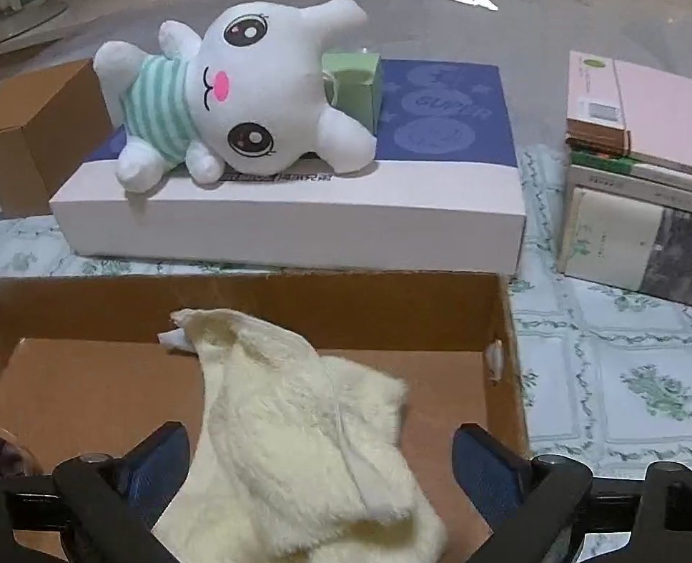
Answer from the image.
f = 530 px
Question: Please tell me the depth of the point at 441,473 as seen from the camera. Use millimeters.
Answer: 255

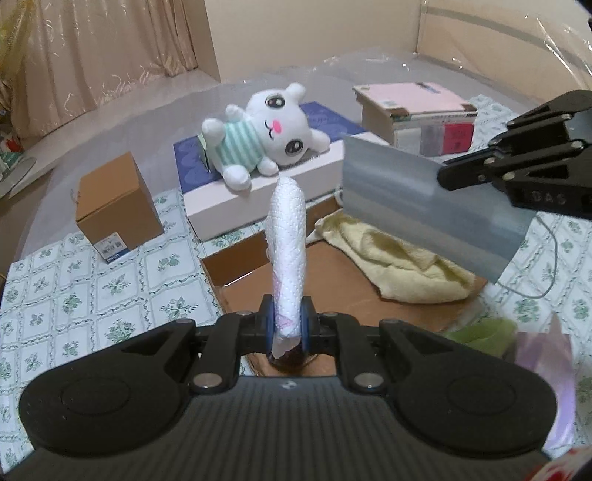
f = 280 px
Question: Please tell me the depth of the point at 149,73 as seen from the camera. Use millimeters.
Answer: 1401

